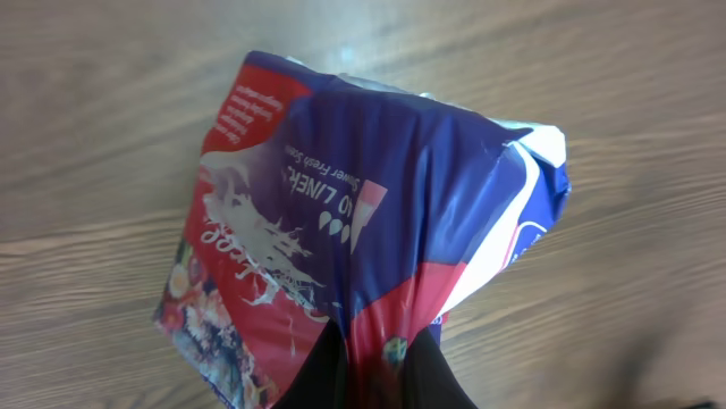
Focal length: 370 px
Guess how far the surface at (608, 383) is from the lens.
43.1cm
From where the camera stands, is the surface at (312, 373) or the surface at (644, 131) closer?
the surface at (312, 373)
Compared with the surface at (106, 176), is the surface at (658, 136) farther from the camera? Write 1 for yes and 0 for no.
1
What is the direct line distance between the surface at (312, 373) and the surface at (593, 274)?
40.9cm
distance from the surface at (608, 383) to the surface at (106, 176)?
56.2cm
